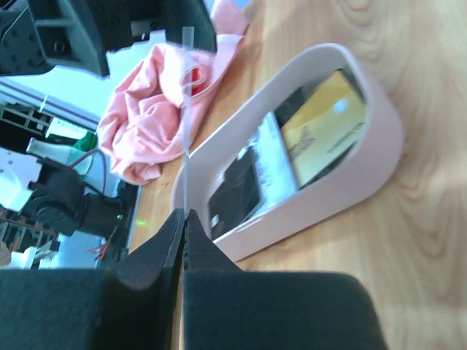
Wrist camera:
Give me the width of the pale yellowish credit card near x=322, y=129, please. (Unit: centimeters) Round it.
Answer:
5 cm
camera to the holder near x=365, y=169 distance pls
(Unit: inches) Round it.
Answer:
6 in
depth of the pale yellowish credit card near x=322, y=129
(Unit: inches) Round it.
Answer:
8 in
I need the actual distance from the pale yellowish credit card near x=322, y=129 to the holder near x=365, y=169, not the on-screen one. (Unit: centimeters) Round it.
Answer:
4 cm
